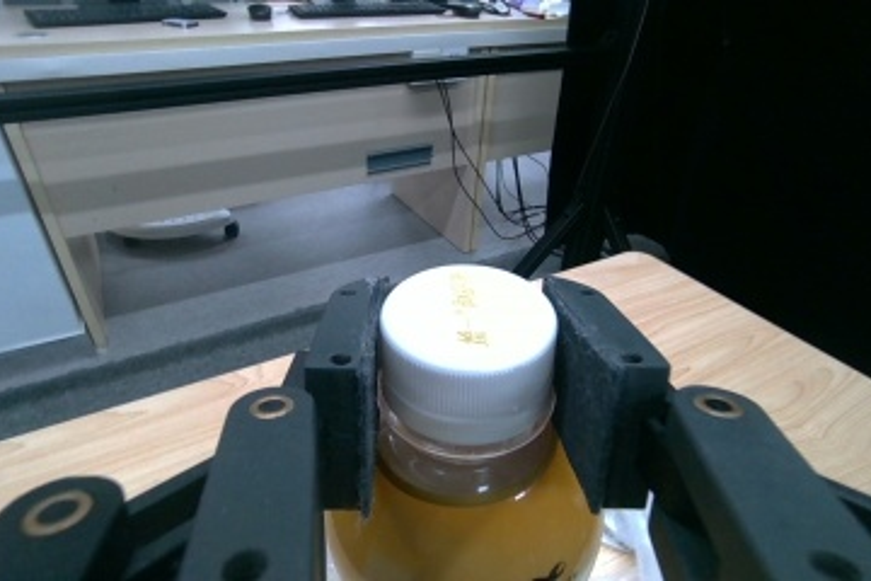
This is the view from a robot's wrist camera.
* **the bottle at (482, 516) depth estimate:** 7.8 centimeters
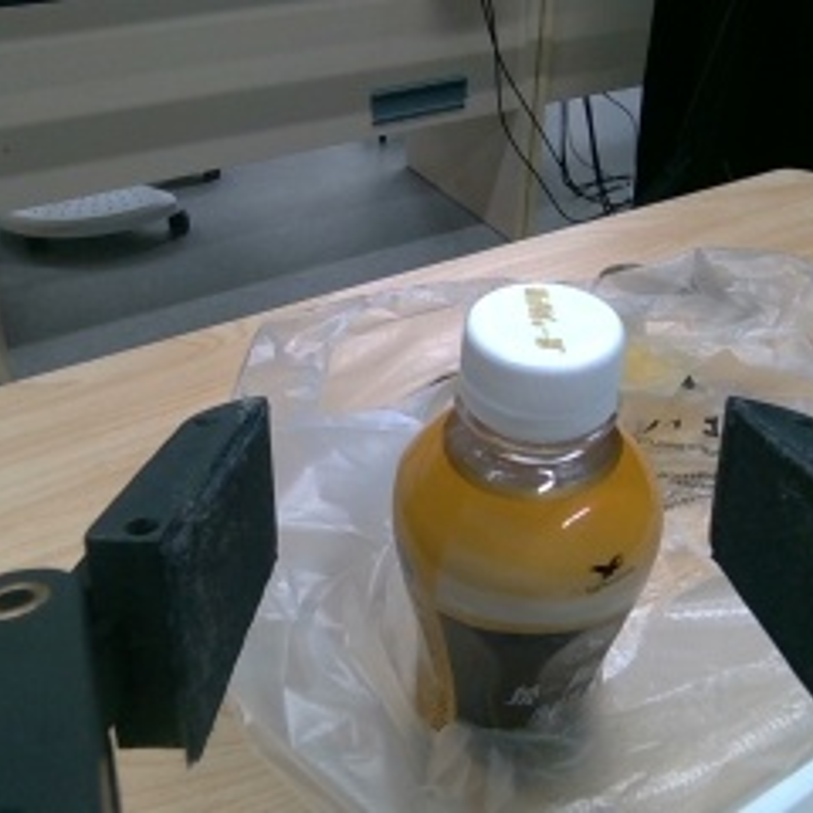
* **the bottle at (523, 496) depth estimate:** 14.1 centimeters
